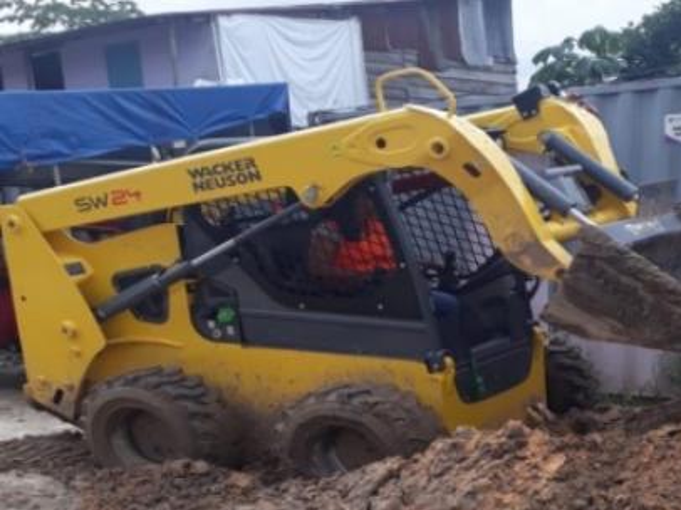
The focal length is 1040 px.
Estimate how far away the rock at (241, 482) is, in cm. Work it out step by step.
Edge pixels: (227, 477), (255, 487)
Real span ≈ 14.7 cm
Span in pixels = √((255 − 227)² + (487 − 477)²) = 30 px
Depth = focal length × real span ÷ span in pixels = 1040 × 14.7 ÷ 30 = 509.6 cm
